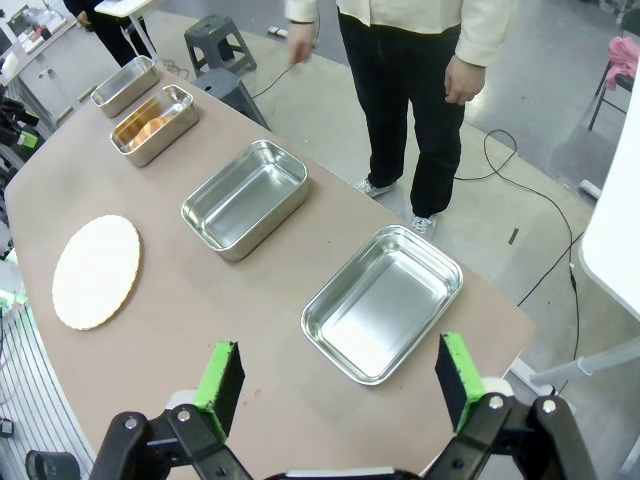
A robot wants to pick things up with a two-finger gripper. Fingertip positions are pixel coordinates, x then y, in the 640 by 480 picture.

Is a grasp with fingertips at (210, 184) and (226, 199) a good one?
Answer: Yes

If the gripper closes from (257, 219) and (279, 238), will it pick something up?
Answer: Yes

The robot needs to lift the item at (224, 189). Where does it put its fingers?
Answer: [[200, 253], [218, 232]]

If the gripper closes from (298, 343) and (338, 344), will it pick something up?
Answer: No

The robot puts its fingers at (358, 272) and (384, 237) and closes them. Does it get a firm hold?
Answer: No

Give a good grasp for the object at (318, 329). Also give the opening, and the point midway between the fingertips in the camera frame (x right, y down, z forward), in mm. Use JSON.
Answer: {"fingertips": [[304, 358], [332, 329]], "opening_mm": 50, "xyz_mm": [-3, 120, 437]}

